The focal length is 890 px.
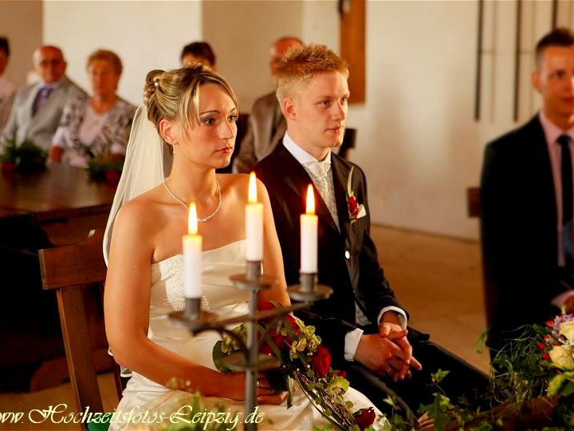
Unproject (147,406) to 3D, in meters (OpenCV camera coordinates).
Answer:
(-0.36, 0.49, 2.29)

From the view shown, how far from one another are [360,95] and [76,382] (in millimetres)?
6849

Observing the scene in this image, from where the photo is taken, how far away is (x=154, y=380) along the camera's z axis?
229 cm

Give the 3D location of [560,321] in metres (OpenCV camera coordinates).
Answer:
(0.70, 0.27, 2.28)

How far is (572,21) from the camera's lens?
720 centimetres

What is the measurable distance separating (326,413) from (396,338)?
2.26ft

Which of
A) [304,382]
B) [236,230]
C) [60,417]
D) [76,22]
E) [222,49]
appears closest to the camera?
[304,382]

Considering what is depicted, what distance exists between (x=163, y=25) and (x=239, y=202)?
6.42 m

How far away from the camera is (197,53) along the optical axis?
20.4 ft

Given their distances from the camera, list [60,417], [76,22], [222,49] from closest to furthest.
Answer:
[60,417], [222,49], [76,22]

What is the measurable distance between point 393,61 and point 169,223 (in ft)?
21.1

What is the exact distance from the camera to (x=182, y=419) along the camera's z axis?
6.16 ft

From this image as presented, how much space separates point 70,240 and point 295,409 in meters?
2.32

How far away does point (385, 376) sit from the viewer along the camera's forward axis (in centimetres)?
275

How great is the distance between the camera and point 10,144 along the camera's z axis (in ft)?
20.8

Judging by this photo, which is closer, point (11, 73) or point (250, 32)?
point (250, 32)

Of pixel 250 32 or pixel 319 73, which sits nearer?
pixel 319 73

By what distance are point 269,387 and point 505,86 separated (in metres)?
5.94

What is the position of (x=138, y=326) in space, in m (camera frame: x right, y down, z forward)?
(-0.38, 0.28, 2.26)

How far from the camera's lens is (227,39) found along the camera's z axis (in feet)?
27.8

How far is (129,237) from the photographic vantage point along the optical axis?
2308mm

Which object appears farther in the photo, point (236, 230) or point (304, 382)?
point (236, 230)

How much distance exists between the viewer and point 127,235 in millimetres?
2307
